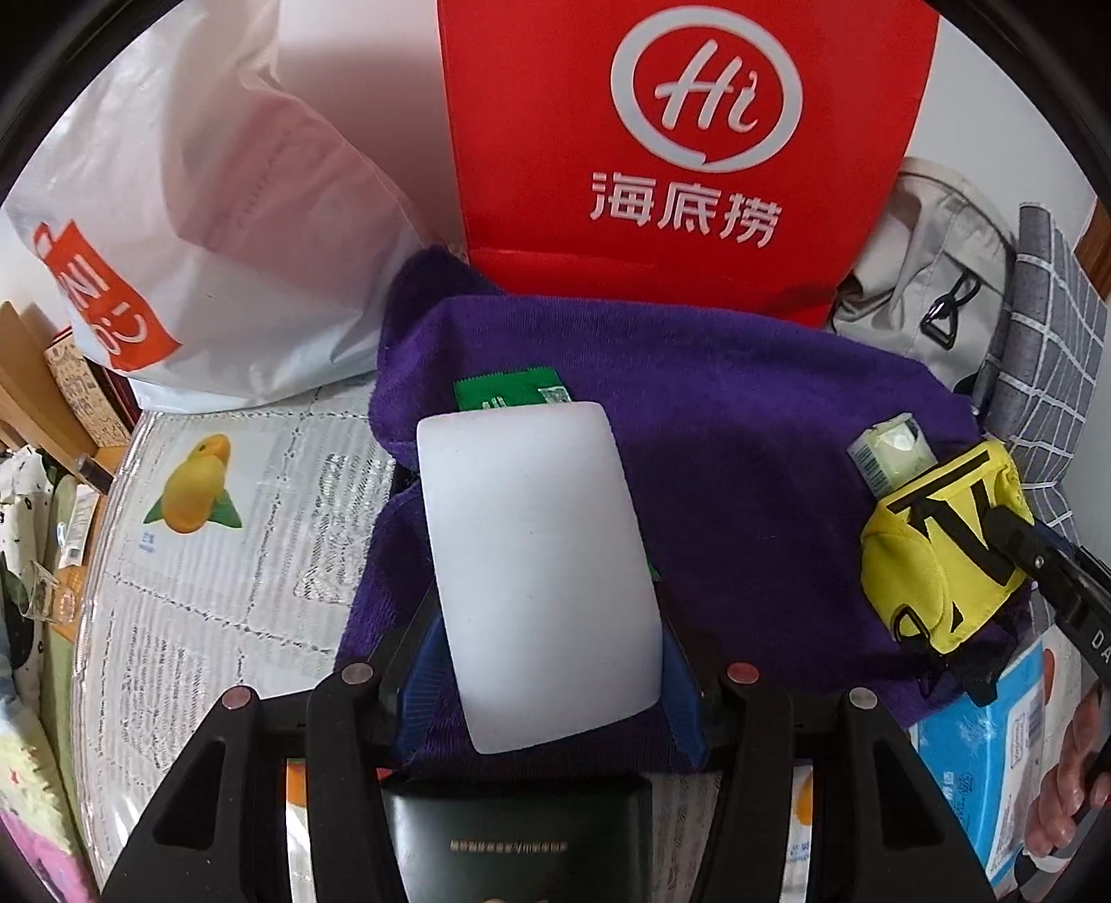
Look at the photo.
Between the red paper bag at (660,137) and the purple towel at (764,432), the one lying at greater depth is the purple towel.
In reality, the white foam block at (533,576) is 1.9 inches wide.
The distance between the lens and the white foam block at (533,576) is 3.6 inches.
